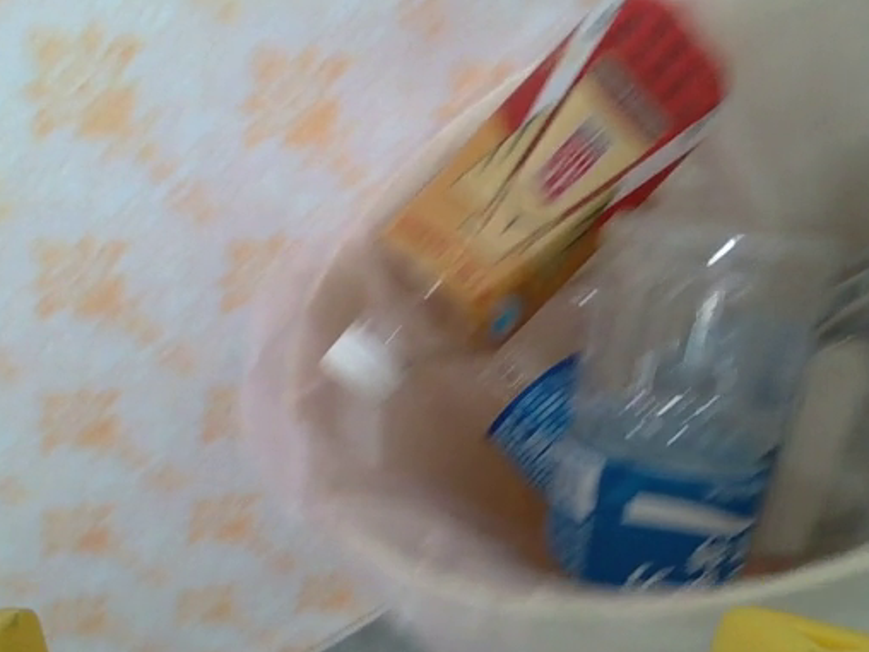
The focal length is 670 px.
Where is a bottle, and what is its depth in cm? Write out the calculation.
Pixel: (703, 317)
Edges: (579, 379), (783, 430)
Span in the image = √((783 - 579)² + (430 - 379)²) = 210 px
True span ≈ 6.1 cm
Depth = focal length · true span / span in the image = 670 · 6.1 / 210 = 19.5 cm
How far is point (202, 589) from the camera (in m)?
0.507
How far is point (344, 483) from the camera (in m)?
0.201
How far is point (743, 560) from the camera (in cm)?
21.6
